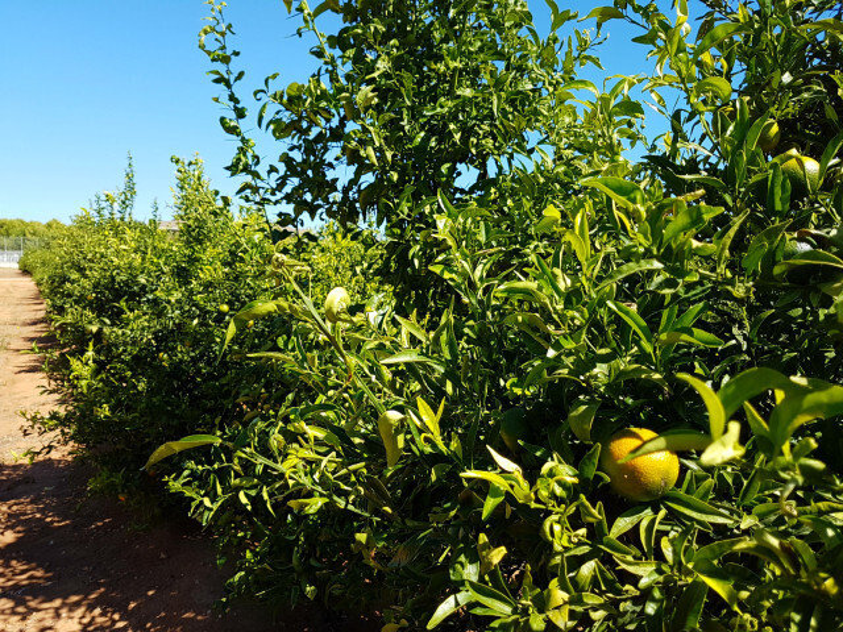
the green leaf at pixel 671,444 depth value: 45.2cm
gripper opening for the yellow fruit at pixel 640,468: 6.4cm
